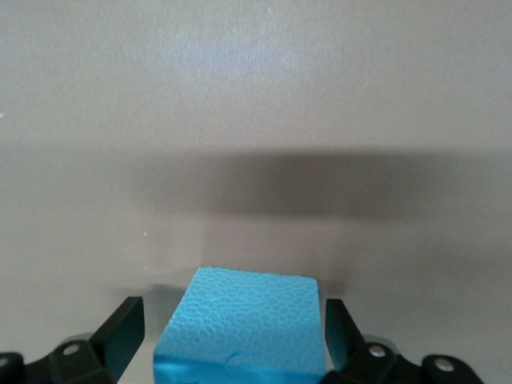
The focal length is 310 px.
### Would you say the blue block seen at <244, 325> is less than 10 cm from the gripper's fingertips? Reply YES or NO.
YES.

